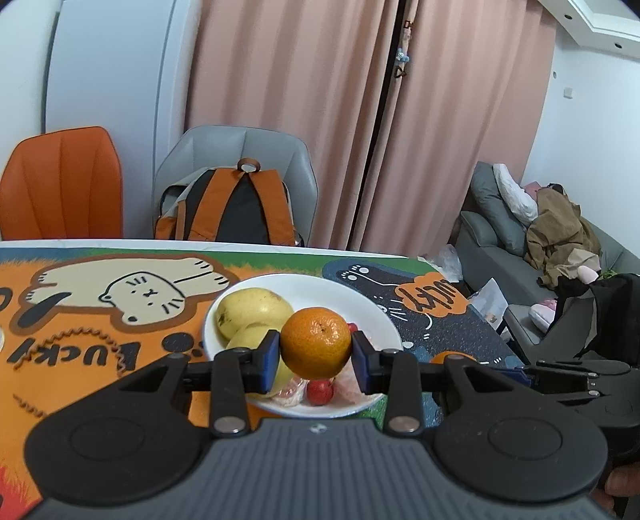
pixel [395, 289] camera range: 0.48 metres
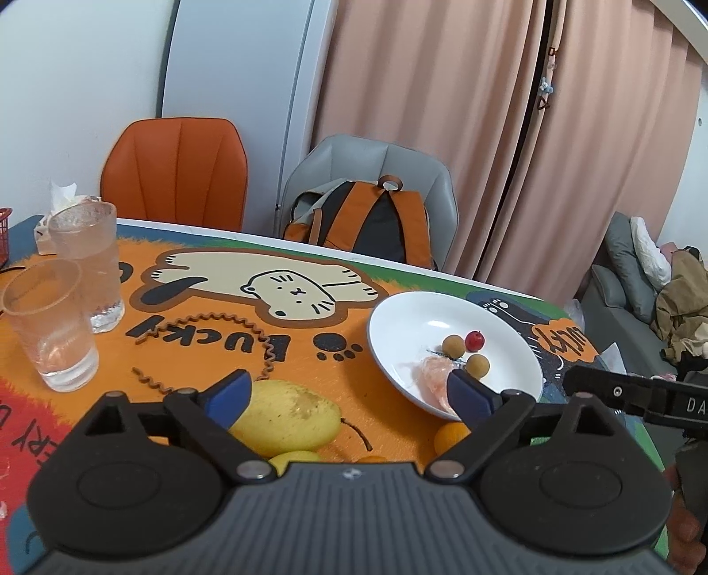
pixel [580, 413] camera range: 0.08 metres
